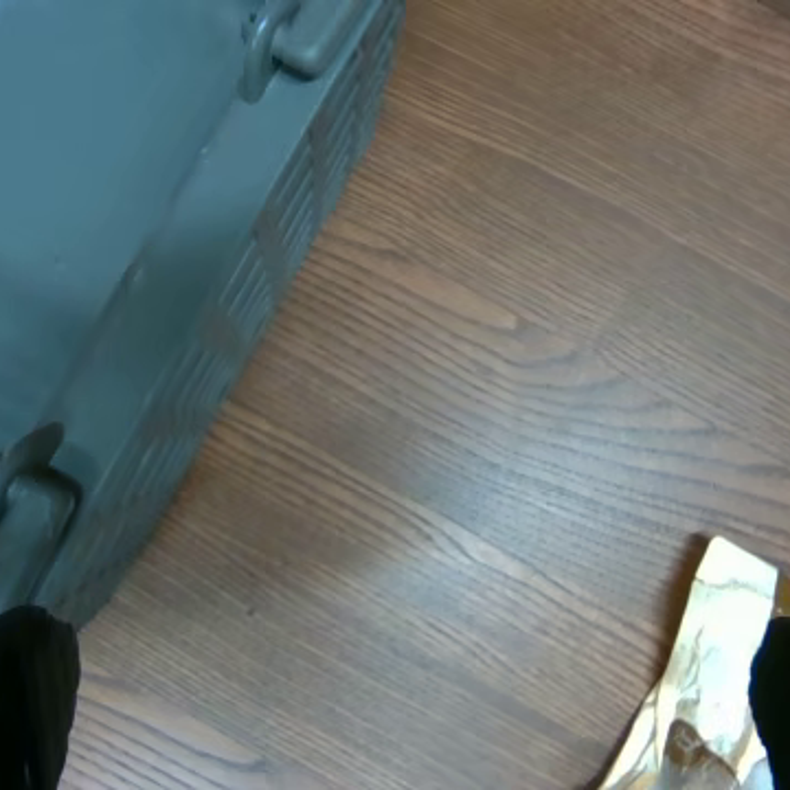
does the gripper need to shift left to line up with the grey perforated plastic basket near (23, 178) Yes
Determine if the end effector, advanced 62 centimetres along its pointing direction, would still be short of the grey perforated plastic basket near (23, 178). No
